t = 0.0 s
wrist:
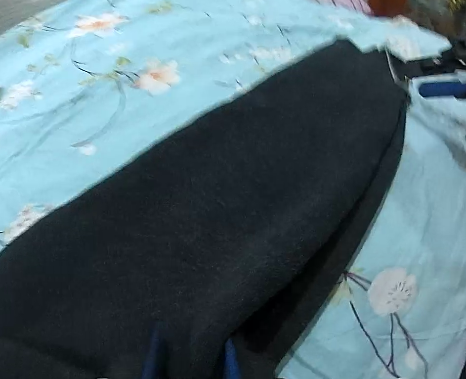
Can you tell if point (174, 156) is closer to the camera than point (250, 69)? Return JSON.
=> {"result": true}
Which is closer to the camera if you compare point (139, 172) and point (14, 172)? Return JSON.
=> {"result": "point (139, 172)"}
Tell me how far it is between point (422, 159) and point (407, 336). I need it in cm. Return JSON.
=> {"result_cm": 15.2}
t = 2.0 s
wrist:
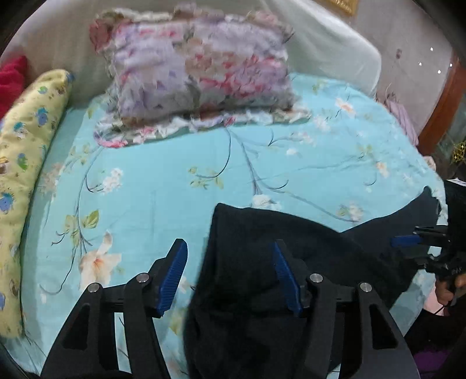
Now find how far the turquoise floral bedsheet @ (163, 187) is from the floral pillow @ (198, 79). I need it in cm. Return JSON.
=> {"result_cm": 18.6}
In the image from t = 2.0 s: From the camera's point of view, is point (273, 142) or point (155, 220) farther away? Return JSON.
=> {"result": "point (273, 142)"}
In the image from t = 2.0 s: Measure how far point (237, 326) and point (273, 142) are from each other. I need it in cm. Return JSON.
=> {"result_cm": 28.6}
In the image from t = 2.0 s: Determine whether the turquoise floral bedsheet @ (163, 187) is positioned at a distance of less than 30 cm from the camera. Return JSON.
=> {"result": true}
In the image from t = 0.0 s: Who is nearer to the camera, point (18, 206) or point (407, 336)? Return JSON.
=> {"result": "point (407, 336)"}
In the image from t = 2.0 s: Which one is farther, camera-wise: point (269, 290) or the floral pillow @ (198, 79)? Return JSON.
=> {"result": "floral pillow @ (198, 79)"}
